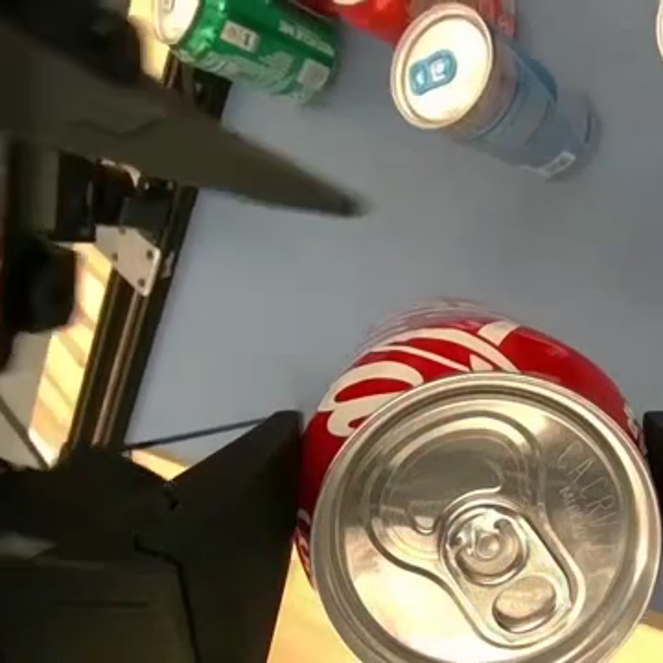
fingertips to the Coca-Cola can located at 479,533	2 cm
